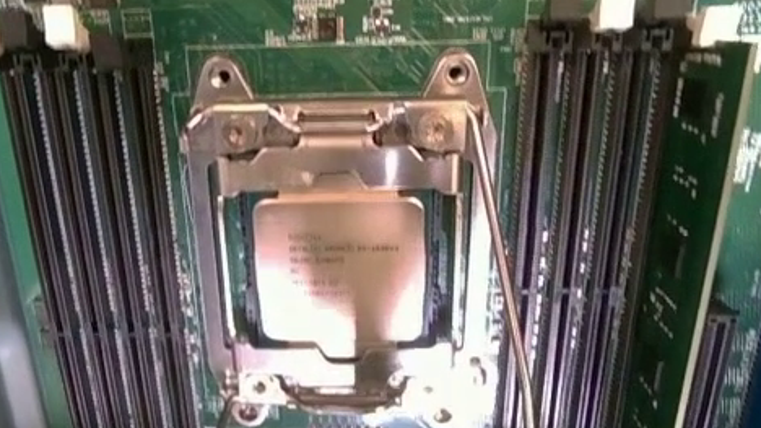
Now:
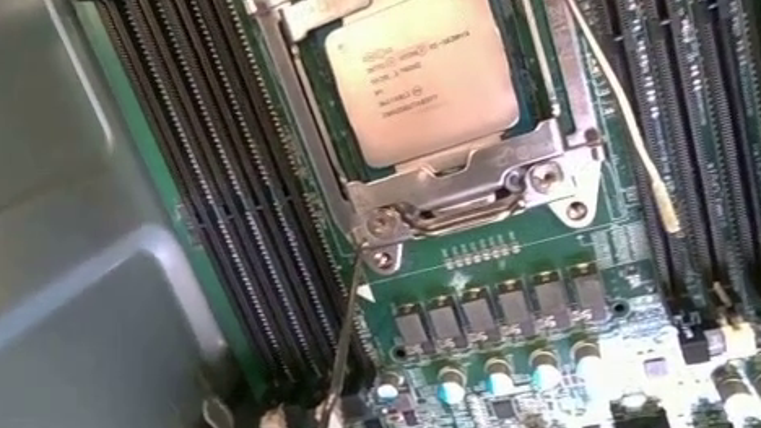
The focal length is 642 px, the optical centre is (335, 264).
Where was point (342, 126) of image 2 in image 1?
[244, 281]
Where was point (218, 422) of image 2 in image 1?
out of view
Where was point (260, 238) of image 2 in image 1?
[124, 360]
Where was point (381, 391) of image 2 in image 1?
out of view
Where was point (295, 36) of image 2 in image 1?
[224, 191]
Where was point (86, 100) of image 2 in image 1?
out of view
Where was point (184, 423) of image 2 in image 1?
out of view
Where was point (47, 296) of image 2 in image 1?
out of view
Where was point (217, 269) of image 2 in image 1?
[63, 377]
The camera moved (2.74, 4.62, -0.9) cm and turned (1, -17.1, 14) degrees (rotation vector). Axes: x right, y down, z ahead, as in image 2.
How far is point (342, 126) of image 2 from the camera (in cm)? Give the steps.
Same point in image 1: (244, 281)
Lens distortion: small
Corrected for the turn = (244, 281) rotated by (-1, 17.1, -14) degrees = (443, 290)
Disparity in y = 290 - 126 = 164 px
Pixels from centre = 290 - 264 = 26 px
Depth = (focal length * move down - pixels from centre * move ahead) / disparity = (642 * 4.62 - 26 * (-0.9)) / 164 = (2966.04 - (-23.4)) / 164 = 2989.44 / 164 = 18.2 cm
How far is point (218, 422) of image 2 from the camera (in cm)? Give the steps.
Same point in image 1: out of view, so can't triangulate
Estimated depth: about 21.0 cm
